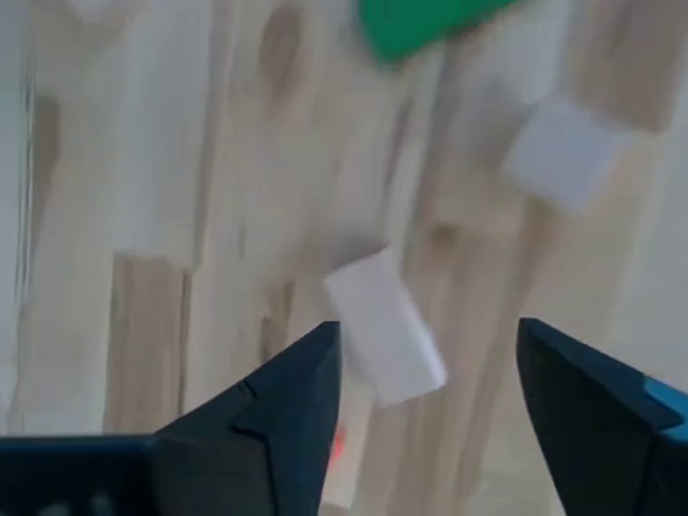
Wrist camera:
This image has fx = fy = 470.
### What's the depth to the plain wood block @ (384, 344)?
19.2 cm

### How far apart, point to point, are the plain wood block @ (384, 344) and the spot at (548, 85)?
12.1 cm

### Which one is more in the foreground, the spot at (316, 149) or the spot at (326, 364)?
the spot at (326, 364)

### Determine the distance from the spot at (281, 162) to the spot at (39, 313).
14.8 cm

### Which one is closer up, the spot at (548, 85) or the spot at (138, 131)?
the spot at (548, 85)

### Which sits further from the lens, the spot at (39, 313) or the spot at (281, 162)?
the spot at (39, 313)

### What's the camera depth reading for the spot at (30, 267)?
24.2 cm

